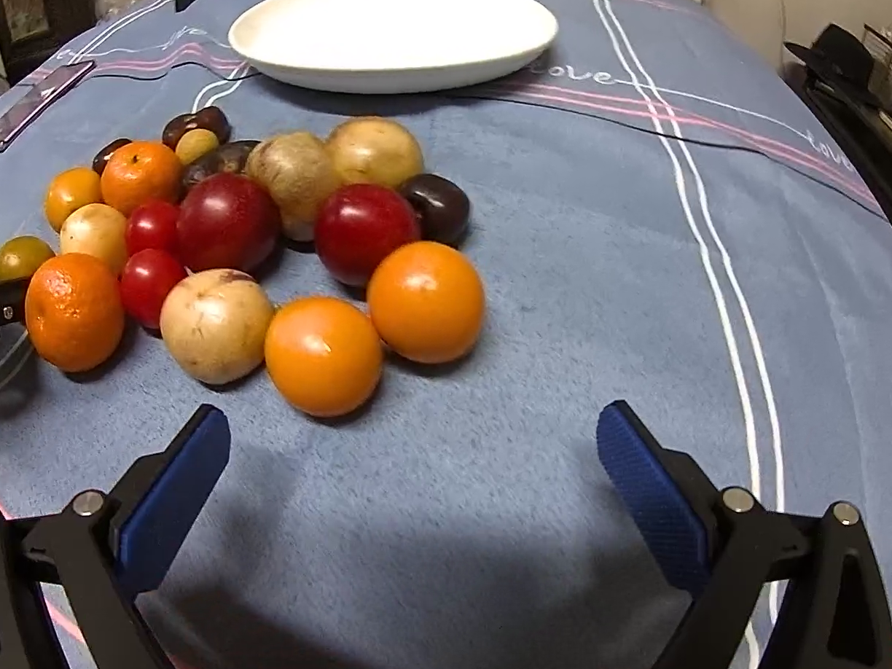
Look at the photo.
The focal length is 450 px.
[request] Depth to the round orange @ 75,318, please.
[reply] I'd estimate 124 mm.
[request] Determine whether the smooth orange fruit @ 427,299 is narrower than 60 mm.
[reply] yes
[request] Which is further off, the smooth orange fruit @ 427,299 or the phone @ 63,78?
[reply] My answer is the phone.
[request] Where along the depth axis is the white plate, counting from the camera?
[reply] Somewhere near 332 mm.
